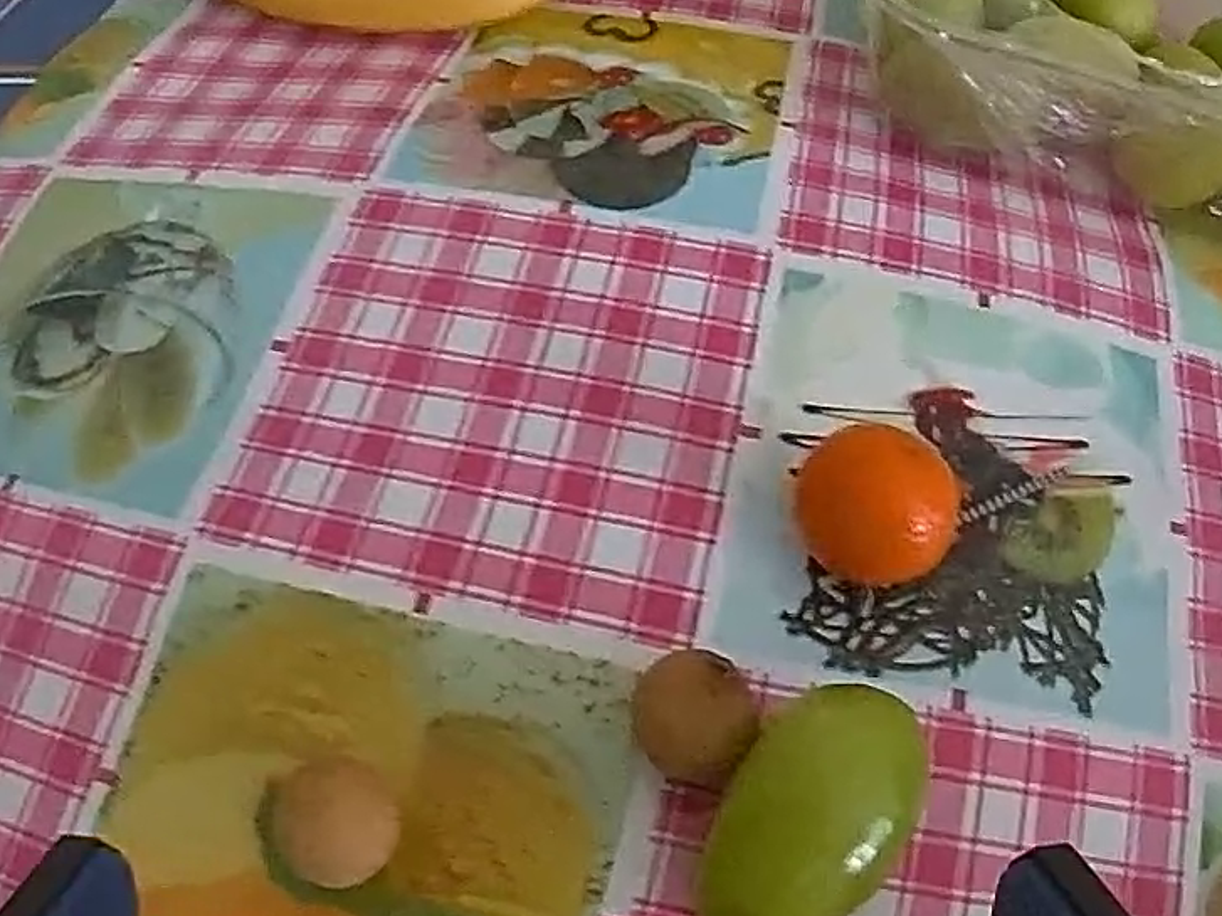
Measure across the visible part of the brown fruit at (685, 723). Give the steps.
Real span ~ 2.5 cm
Opposite edges: (654, 768), (729, 663)
Span in the image = sqrt((729 - 654)**2 + (768 - 663)**2) = 129 px
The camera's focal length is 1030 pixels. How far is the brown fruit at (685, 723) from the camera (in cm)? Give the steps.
Distance = focal length * real span / span in the image = 1030 * 2.5 / 129 = 20.0 cm
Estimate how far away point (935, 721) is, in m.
0.21
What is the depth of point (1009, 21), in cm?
31.1
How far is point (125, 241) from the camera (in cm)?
29.5
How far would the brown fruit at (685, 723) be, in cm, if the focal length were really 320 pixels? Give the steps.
Distance = focal length * real span / span in the image = 320 * 2.5 / 129 = 6.2 cm
